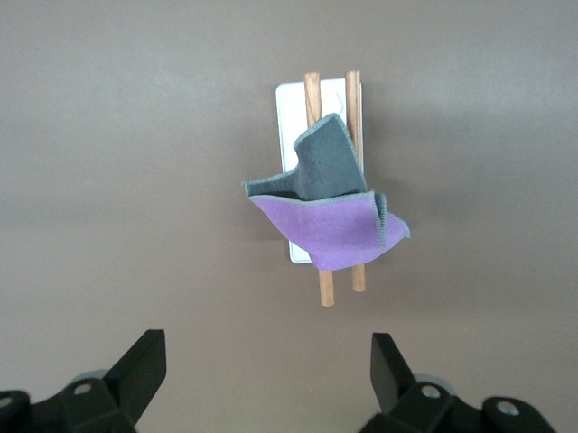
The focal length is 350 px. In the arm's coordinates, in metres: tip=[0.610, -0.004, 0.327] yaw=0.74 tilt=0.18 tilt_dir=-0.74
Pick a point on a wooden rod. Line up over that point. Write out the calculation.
Wooden rod: pixel (312, 78)
Spot straight below the gripper: (278, 220)
Gap right in the picture ~ 0.035 m
Gap up in the picture ~ 0.143 m
Picture right, in the arm's axes = (cos(yaw), sin(yaw)) = (cos(0.74), sin(0.74)) = (0.738, 0.674)
Picture up, in the arm's axes = (-sin(yaw), cos(yaw)) = (-0.674, 0.738)
Move = gap right * picture right + gap up * picture up = 0.035 * (0.738, 0.674) + 0.143 * (-0.674, 0.738) = (-0.071, 0.129) m
Target = tip + move = (0.610, -0.004) + (-0.071, 0.129) = (0.539, 0.125) m
Distance to move = sqrt((-0.071)**2 + 0.129**2) = 0.147 m
Lined up before the move (within 0.02 m)? 0.147 >= 0.02, so no
